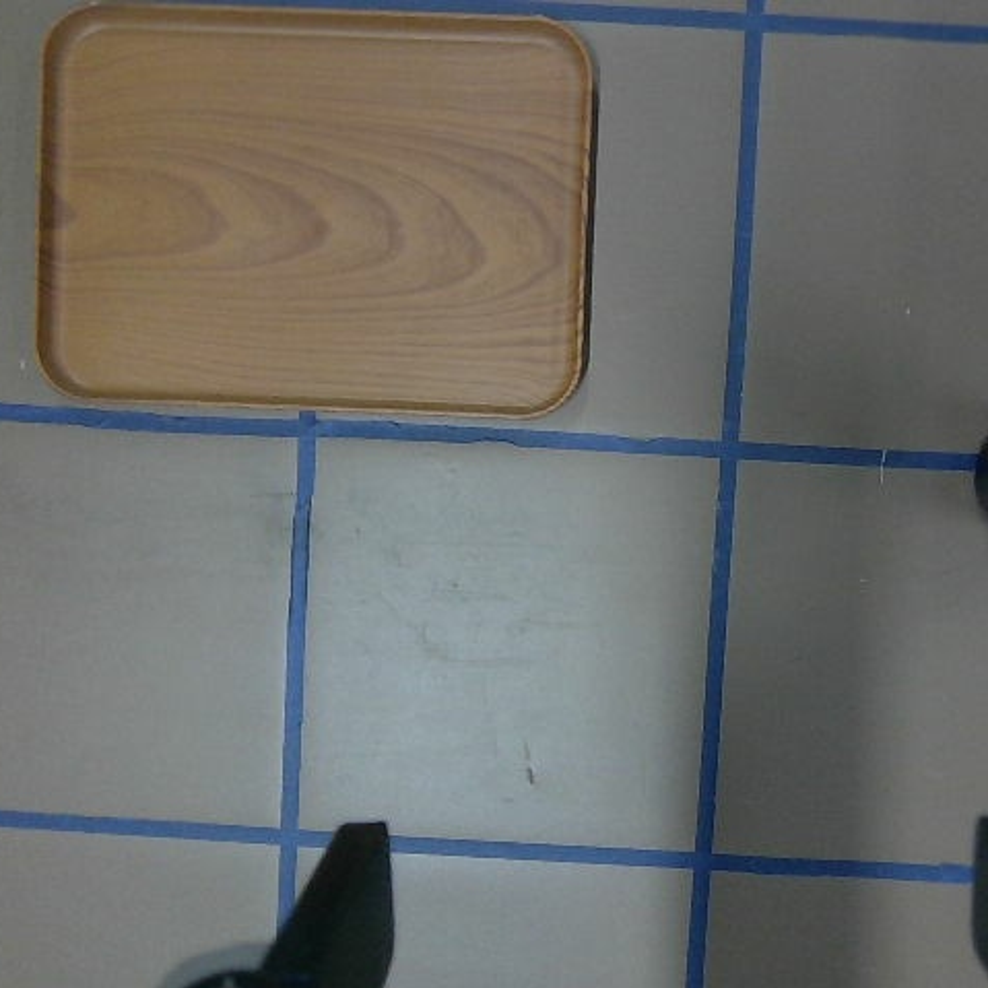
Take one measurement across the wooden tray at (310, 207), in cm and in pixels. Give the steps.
Physical span ≈ 30.8 cm
Edges: (42, 198), (589, 219)
Span in pixels = √((589 - 42)² + (219 - 198)²) = 547 px
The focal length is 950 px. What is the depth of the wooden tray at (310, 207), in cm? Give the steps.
Distance from the camera = focal length · physical span / span in pixels = 950 · 30.8 / 547 = 53.5 cm
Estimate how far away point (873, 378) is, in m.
0.540
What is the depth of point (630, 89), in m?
0.533
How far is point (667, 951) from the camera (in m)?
0.553
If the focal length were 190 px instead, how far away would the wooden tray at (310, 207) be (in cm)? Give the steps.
Distance from the camera = focal length · physical span / span in pixels = 190 · 30.8 / 547 = 10.7 cm
